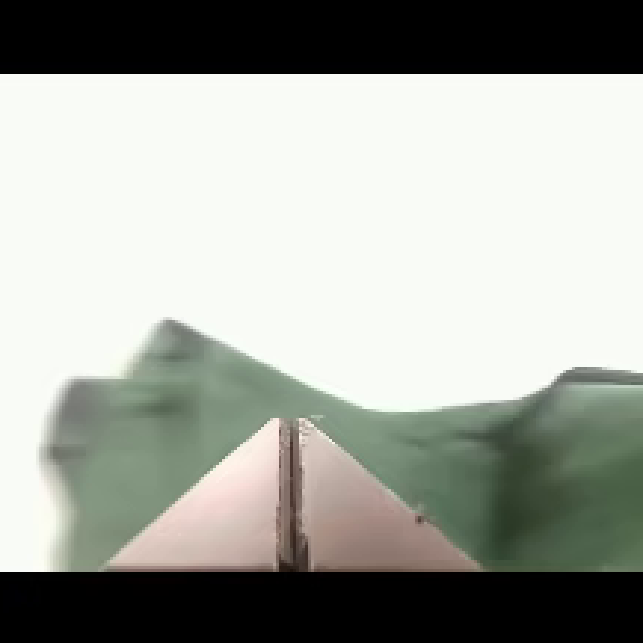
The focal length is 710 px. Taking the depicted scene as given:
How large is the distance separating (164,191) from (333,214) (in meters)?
0.143

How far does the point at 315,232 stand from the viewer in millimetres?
541

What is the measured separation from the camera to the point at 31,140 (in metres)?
0.425

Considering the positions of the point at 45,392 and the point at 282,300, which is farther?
the point at 282,300

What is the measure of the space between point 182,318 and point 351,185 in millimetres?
201

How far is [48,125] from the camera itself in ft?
1.420

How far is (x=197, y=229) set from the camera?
1.570 feet

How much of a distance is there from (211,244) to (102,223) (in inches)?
2.99

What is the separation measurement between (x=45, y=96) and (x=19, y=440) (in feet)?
0.693

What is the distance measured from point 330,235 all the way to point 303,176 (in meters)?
0.050

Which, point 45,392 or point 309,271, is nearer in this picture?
point 45,392

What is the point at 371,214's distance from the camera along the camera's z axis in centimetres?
58.3

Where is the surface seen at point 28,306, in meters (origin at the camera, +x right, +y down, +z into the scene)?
(-0.166, -0.008, 0.398)

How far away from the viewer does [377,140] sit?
61.1cm

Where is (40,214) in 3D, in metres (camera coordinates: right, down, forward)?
(-0.166, -0.063, 0.416)

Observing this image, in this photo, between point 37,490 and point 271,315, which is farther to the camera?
point 271,315

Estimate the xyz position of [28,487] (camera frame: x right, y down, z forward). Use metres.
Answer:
(-0.154, 0.087, 0.369)

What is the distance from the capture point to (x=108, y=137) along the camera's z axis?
0.455 m

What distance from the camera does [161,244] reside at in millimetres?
459

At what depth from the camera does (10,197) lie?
0.408 meters

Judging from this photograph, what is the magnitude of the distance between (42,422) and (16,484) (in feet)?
0.117
